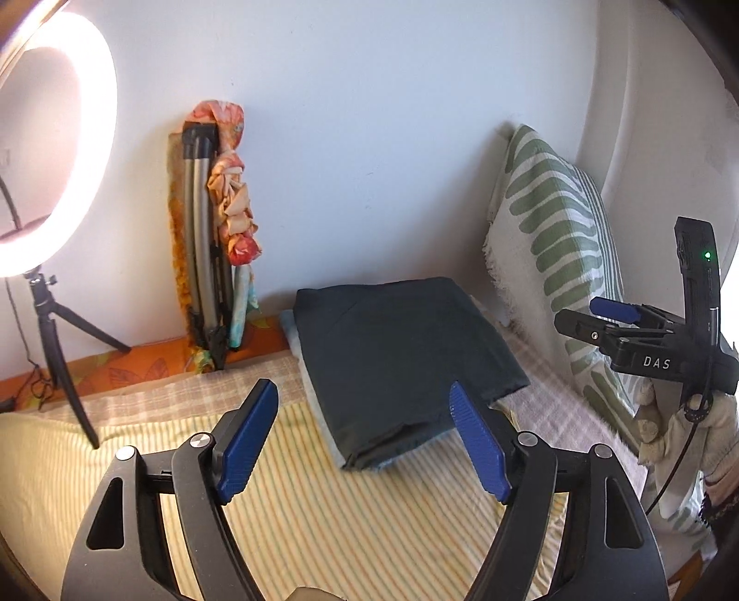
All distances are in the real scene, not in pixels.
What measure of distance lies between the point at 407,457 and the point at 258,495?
0.163m

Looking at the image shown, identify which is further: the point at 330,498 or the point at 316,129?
the point at 316,129

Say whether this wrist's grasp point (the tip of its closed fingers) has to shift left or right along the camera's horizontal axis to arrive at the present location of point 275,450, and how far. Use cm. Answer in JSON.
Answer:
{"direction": "left", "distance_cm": 9.7}

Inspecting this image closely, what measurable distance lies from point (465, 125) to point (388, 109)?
0.168 meters

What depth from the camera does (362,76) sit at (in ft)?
0.932

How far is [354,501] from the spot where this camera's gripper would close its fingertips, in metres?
0.190

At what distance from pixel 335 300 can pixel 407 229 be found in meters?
0.194

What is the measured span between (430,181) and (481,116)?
17.6 cm

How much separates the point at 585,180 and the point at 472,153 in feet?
1.619

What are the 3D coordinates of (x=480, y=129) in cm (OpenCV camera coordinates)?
(21.4, -33.2, 43.5)

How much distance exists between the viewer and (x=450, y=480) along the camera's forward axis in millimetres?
265

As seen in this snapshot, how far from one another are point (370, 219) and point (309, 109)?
202mm

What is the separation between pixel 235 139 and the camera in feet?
0.756

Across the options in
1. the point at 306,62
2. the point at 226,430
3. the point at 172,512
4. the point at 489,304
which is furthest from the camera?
the point at 489,304

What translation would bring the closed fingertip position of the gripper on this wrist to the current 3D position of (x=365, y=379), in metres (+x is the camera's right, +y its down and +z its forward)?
(-0.002, 0.040, 0.156)

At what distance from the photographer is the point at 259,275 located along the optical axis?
39.3cm

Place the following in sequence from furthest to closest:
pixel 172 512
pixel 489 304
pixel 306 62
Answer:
1. pixel 489 304
2. pixel 306 62
3. pixel 172 512

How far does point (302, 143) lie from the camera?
310 mm

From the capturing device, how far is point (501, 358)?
0.307 metres

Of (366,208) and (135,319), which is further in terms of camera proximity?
(366,208)

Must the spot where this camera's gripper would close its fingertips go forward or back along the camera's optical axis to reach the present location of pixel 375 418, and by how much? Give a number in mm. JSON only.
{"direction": "forward", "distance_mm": 112}

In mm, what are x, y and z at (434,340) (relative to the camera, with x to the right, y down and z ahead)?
(80, 41, 334)

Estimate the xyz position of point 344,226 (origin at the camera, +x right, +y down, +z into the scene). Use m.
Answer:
(-0.034, -0.120, 0.421)

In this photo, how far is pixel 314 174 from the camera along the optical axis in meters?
0.346

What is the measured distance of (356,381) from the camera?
0.287m

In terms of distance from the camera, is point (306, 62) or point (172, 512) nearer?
point (172, 512)

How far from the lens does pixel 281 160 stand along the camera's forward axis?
31.0 centimetres
